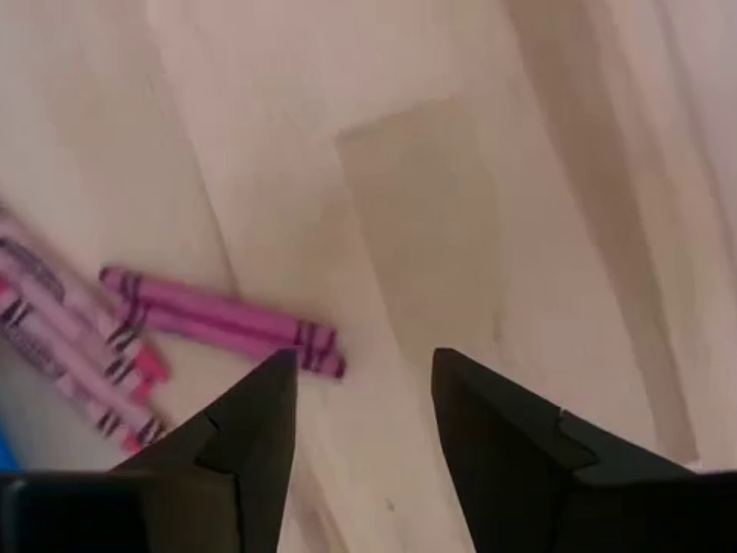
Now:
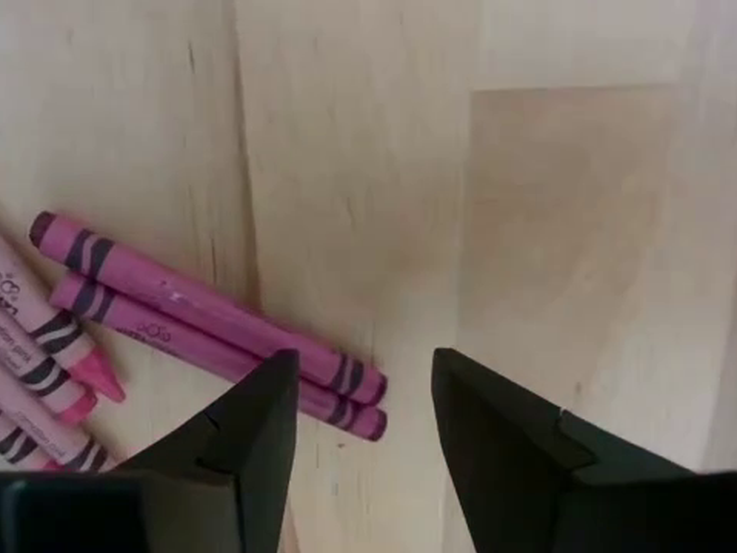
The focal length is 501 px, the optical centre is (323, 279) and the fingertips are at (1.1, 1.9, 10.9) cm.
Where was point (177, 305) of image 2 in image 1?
[189, 309]
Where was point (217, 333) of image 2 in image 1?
[217, 321]
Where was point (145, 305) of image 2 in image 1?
[168, 311]
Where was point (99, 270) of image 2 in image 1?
[138, 293]
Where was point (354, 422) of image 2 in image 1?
[321, 366]
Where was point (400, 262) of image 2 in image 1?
[323, 254]
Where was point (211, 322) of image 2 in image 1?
[211, 315]
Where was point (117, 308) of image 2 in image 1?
[152, 315]
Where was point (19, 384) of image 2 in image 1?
[104, 378]
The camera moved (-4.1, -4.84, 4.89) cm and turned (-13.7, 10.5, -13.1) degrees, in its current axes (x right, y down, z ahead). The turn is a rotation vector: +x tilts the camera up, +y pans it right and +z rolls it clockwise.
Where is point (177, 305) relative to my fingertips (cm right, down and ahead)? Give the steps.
In image 1: (189, 309)
Lens distortion: small
Without the rotation = (189, 309) rotated by (13.7, -10.5, 13.1) degrees = (91, 141)
Shift in y = 141 − 305 = -164 px
Pixels from centre = 141 − 279 = -138 px
Depth = (focal length × move down − pixels from centre × move ahead) / shift = (501 × (-4.84) − (-138) × 4.89) / (-164) = (-2424.84 − (-674.82)) / (-164) = -1750.02 / (-164) = 10.7 cm
Right of the camera = (x − centre x) × depth / focal length = (177 − 323) × 10.7 / 501 = -3.1 cm
Down from the camera = (y − centre y) × depth / focal length = (305 − 279) × 10.7 / 501 = 0.6 cm
From the fingertips = (right, down, depth) − fingertips = (-3.1, 0.6, 10.7) − (1.1, 1.9, 10.9) = (-4.2, -1.3, -0.2) cm
Would the fingertips close on that exact spot? maybe
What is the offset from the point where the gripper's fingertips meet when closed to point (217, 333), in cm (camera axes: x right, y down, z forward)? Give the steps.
In image 1: (217, 321)
Lens distortion: small
Without the rotation = (217, 321) rotated by (13.7, -10.5, 13.1) degrees = (121, 162)
Shift in y = 162 − 333 = -171 px
Pixels from centre = 162 − 279 = -117 px
Depth = (focal length × move down − pixels from centre × move ahead) / shift = (501 × (-4.84) − (-117) × 4.89) / (-171) = (-2424.84 − (-572.13)) / (-171) = -1852.71 / (-171) = 10.8 cm
Right of the camera = (x − centre x) × depth / focal length = (217 − 323) × 10.8 / 501 = -2.3 cm
Down from the camera = (y − centre y) × depth / focal length = (333 − 279) × 10.8 / 501 = 1.2 cm
From the fingertips = (right, down, depth) − fingertips = (-2.3, 1.2, 10.8) − (1.1, 1.9, 10.9) = (-3.4, -0.7, -0.1) cm
Would the fingertips close on that exact spot? maybe
